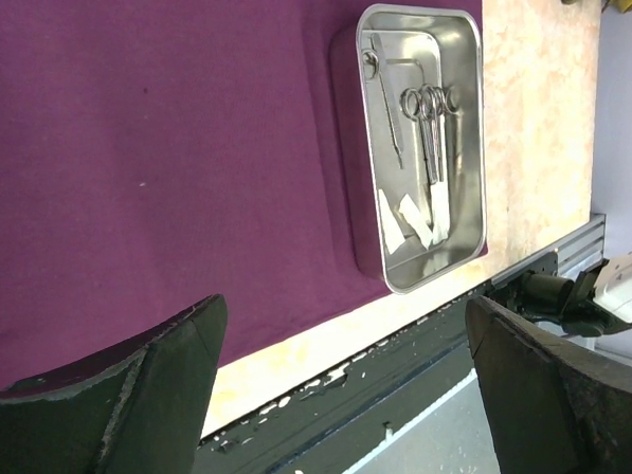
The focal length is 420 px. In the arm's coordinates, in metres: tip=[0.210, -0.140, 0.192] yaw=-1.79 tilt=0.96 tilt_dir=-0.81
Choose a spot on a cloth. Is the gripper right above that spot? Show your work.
Cloth: at (170, 152)
Where the gripper would land: (189, 256)
Offset right in the picture ≈ -0.011 m
Offset up in the picture ≈ 0.070 m
Picture right, in the arm's axes = (cos(yaw), sin(yaw)) = (cos(-1.79), sin(-1.79)) = (-0.217, -0.976)
Picture up, in the arm's axes = (-sin(yaw), cos(yaw)) = (0.976, -0.217)
Move = offset right × picture right + offset up × picture up = -0.011 × (-0.217, -0.976) + 0.070 × (0.976, -0.217) = (0.071, -0.004) m
New position = tip + move = (0.210, -0.140) + (0.071, -0.004) = (0.281, -0.144) m
Distance to move = √(0.071² + (-0.004)²) = 0.071 m
Lined up (within 0.02 m)? 0.071 ≥ 0.02, so no
